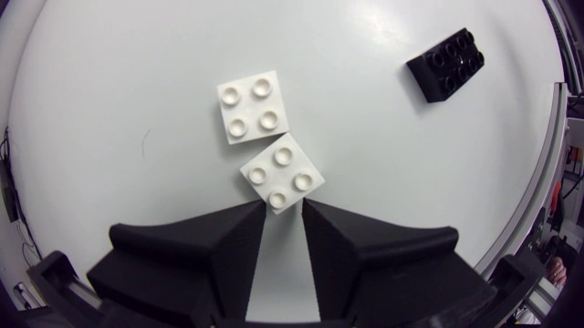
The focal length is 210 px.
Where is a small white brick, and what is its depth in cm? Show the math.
Location: (283, 176)
Edges: (263, 150), (300, 199)
Size in pixels = sqrt((300 - 263)**2 + (199 - 150)**2) = 61 px
Physical size ~ 3.1 cm
Depth = focal length * physical size / size in pixels = 210 * 3.1 / 61 = 10.7 cm
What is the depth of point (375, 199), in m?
0.12
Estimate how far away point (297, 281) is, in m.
0.13
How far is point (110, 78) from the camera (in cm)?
12.0
